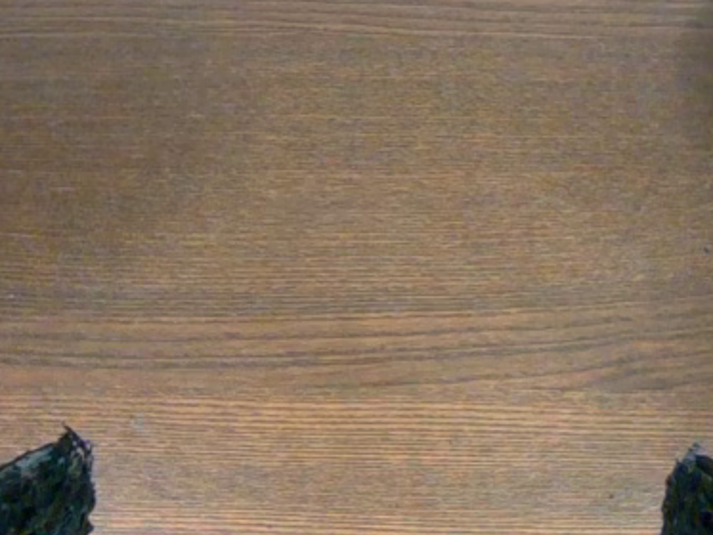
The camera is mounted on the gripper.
depth reading for pixel column 457, row 295: 0.27 m
camera depth of pixel column 677, row 192: 0.28 m
d(pixel column 457, row 295, pixel column 228, row 192): 0.12 m
camera depth of pixel column 364, row 352: 0.27 m
pixel column 150, row 64 minus pixel column 427, row 417 depth: 0.05 m
